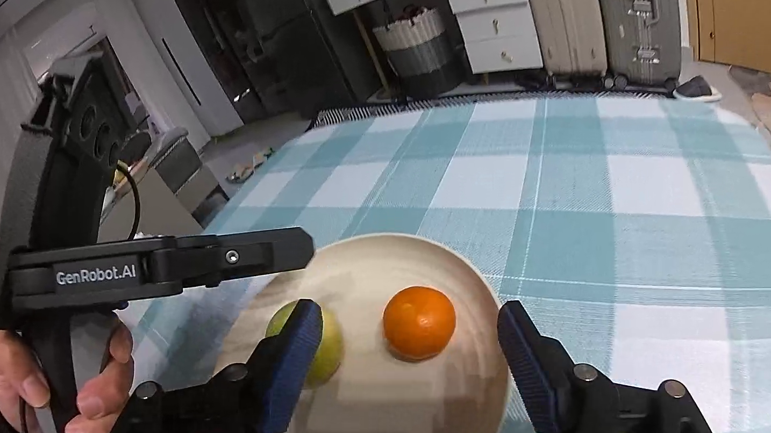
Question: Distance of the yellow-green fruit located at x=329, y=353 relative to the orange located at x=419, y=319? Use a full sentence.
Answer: As the crow flies, the orange located at x=419, y=319 to the yellow-green fruit located at x=329, y=353 is 56mm.

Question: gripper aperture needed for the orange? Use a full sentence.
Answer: For the orange, the width is 38mm.

